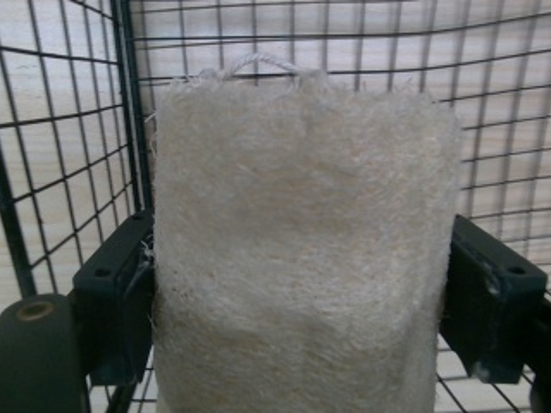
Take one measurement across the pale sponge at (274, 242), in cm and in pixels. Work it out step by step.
True size: about 5.7 cm
Edges: (155, 242), (448, 242)
Apparent size = 448 - 155 = 293 px
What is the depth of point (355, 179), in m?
0.061
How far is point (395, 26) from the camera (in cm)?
13.6
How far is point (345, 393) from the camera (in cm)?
6.8
